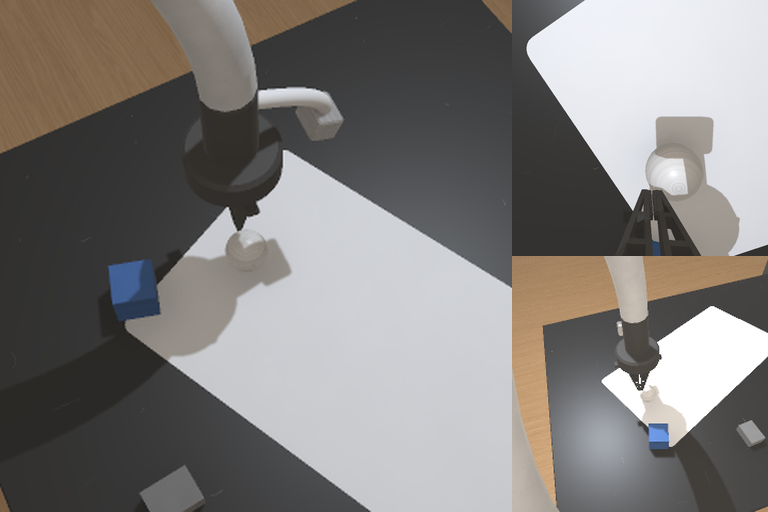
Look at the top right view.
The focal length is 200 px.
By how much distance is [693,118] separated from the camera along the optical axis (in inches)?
5.79

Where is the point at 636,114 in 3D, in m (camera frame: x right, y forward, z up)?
(-0.003, 0.146, 0.010)

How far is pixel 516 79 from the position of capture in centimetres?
13.8

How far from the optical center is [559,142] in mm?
154

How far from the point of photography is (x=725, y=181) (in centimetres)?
16.5

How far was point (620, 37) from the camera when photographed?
0.129m

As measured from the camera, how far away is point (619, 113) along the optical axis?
0.479ft

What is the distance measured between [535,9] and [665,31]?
0.086 meters

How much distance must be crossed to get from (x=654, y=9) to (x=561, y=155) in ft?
0.413

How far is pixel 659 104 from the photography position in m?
0.144

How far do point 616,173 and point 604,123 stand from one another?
45 mm

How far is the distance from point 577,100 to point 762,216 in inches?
7.27

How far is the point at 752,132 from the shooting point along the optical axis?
0.150m

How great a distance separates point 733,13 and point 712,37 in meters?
0.018

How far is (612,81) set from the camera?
0.138 metres

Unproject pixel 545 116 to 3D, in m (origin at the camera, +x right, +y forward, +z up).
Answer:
(-0.072, 0.147, 0.008)

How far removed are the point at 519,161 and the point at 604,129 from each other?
0.080m

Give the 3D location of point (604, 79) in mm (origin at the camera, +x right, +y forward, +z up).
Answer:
(-26, 138, 35)
